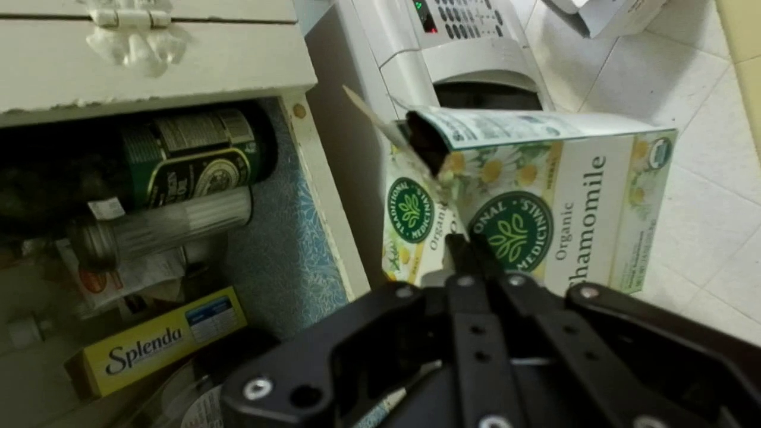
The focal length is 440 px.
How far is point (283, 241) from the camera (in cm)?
39.1
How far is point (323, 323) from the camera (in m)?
0.11
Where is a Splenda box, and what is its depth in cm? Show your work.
Pixel: (163, 342)
Edge pixels: (147, 321), (166, 365)
Span in pixels = sqrt((166 - 147)^2 + (365 - 321)^2) = 48 px
Real span: about 4.8 cm
Depth = focal length * real span / span in pixels = 440 * 4.8 / 48 = 44.0 cm
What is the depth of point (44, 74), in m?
0.22
